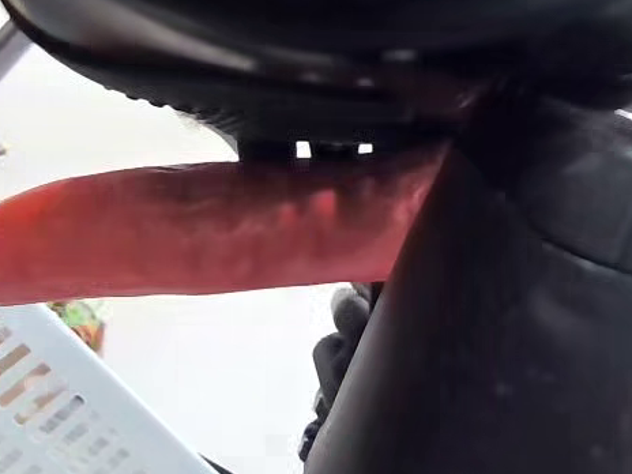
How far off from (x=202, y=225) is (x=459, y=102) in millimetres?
55

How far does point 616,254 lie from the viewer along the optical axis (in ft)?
0.133

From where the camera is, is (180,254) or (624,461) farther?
(180,254)

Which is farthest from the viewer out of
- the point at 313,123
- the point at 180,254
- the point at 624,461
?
the point at 180,254

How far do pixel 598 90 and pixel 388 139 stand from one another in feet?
0.118

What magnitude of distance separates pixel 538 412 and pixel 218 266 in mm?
65

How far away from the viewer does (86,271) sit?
0.092 metres

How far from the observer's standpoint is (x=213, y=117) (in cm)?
6.5

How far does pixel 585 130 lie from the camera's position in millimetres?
45

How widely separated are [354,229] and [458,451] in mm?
46

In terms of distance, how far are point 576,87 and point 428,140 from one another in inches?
1.21

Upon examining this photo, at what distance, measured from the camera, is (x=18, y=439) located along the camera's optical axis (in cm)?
25.2

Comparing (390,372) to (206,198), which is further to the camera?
(206,198)

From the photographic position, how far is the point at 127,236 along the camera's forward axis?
0.285 feet

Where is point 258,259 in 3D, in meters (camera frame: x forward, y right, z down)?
(0.086, -0.012, 0.005)

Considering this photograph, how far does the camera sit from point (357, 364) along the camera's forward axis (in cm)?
6.0

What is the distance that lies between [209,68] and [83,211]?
0.182ft

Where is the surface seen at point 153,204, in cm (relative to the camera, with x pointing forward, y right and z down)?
(8.9, -3.3, -0.6)

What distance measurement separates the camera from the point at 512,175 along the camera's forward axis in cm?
4.6

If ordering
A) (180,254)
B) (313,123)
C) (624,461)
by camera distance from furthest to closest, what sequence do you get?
(180,254) > (313,123) > (624,461)

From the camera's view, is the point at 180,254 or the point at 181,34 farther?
the point at 180,254

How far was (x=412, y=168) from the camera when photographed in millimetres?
78

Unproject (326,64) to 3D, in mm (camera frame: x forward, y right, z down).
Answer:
(47, 1, -20)
